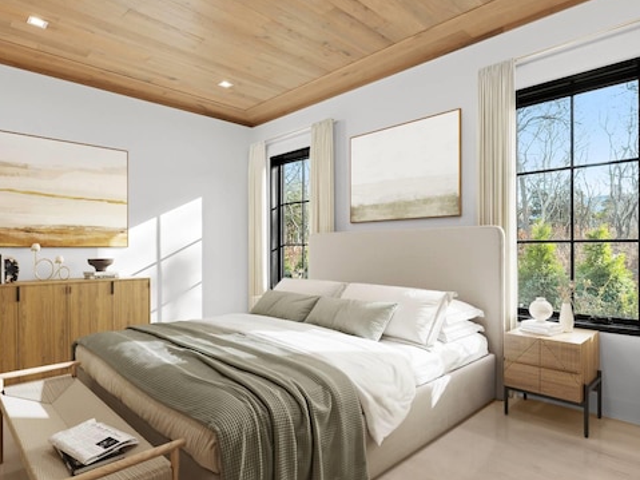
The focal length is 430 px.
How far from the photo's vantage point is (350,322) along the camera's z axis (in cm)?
288

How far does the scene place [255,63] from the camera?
3.81 metres

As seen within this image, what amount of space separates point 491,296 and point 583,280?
1.96 feet

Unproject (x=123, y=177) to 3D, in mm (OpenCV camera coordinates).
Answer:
(-2042, -648, 4384)

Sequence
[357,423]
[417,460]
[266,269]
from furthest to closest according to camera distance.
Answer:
[266,269] > [417,460] > [357,423]

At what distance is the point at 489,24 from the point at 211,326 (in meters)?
2.94

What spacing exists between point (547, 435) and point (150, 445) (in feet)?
7.37

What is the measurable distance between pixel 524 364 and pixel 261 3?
2.90 meters

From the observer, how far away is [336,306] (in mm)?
3091

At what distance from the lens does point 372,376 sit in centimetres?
211

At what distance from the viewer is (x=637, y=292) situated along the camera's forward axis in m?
2.84

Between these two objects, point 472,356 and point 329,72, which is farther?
point 329,72

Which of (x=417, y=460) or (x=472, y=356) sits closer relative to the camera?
(x=417, y=460)

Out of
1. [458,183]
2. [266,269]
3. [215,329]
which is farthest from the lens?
[266,269]

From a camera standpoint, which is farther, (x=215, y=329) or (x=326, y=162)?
(x=326, y=162)

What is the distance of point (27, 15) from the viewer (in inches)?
115

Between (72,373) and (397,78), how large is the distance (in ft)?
11.5

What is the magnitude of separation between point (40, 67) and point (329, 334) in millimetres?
3496

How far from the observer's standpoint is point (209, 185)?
5.18 m

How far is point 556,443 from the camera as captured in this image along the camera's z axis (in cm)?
248

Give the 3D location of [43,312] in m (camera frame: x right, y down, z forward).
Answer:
(-2.33, 0.61, 3.48)

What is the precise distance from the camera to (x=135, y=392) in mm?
1950

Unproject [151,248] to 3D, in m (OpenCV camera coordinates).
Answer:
(-1.85, 0.09, 4.61)
